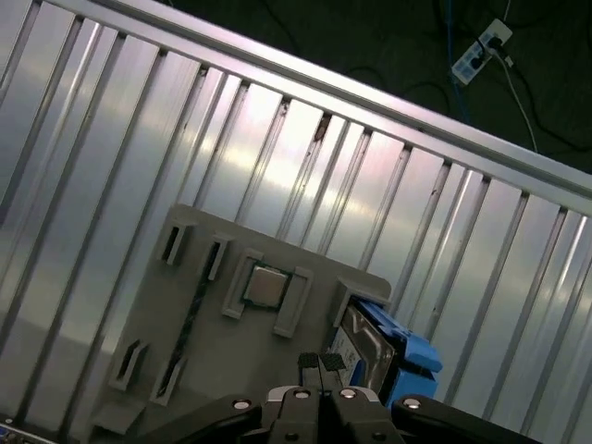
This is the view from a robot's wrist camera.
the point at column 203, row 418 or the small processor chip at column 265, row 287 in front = The point at column 203, row 418.
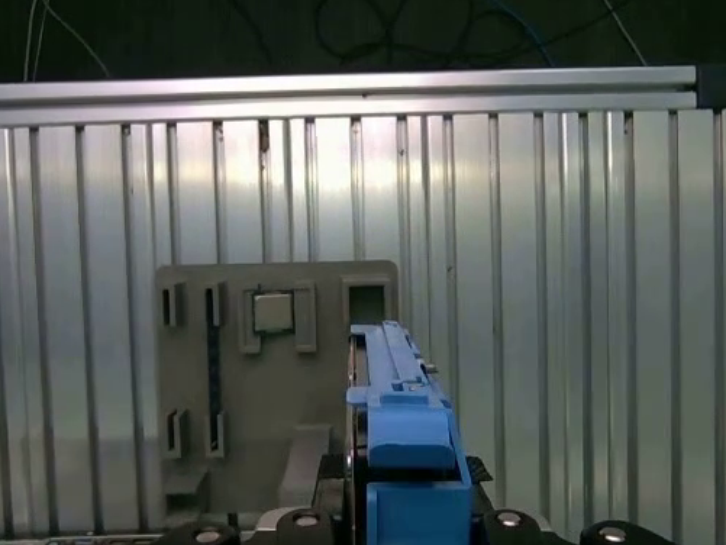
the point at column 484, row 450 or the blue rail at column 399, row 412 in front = The blue rail at column 399, row 412.
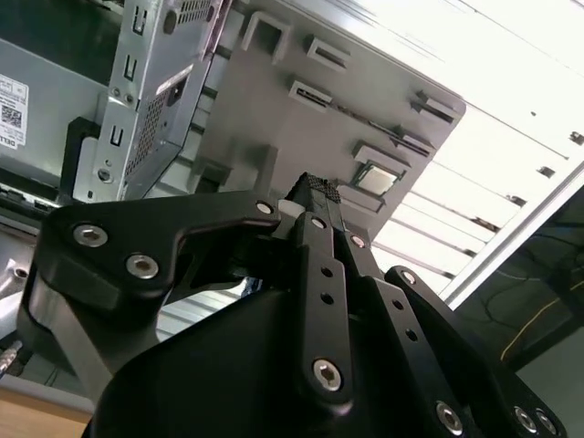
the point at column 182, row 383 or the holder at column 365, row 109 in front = The point at column 182, row 383.
